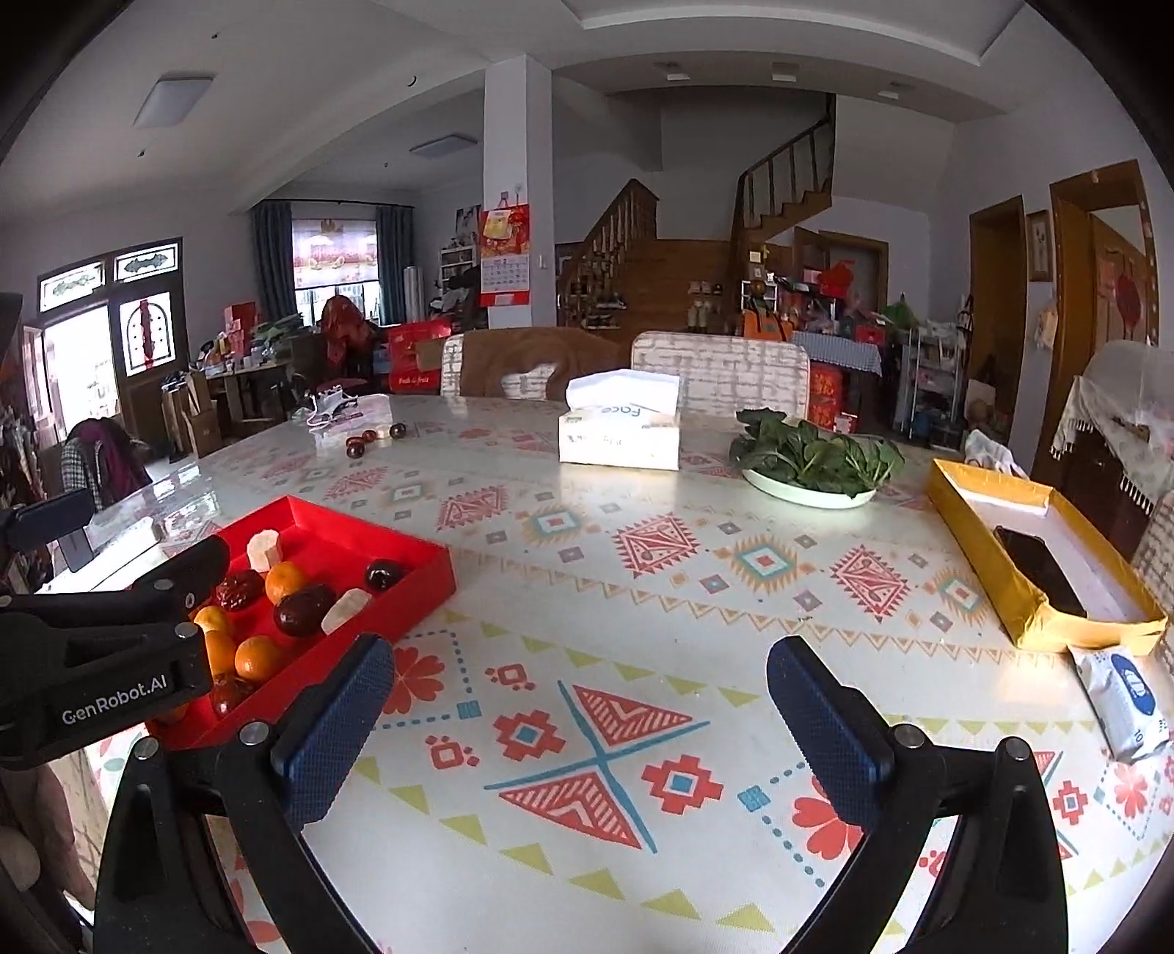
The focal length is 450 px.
Prompt: Horizontal position check: is the white tissue box at pixel (625, 435) right or left of the dark fruit at pixel (299, 614) in the image?
Response: right

Prompt: In the photo, is the white tissue box at pixel (625, 435) right or left of the red tray at pixel (332, 544)?
Response: right

Prompt: Up or down: where is the white tissue box at pixel (625, 435) in the image relative to the dark fruit at pixel (299, 614)?
Response: up

Prompt: Does the white tissue box at pixel (625, 435) measure more than 0.05 m in width? (yes/no)
Response: yes

Prompt: Using the dark fruit at pixel (299, 614) as the baseline, is the red tray at pixel (332, 544) closer to the camera or farther from it?
Response: farther

Prompt: Judging by depth from the camera, is the white tissue box at pixel (625, 435) closer or farther than the dark fruit at pixel (299, 614)?
Response: farther

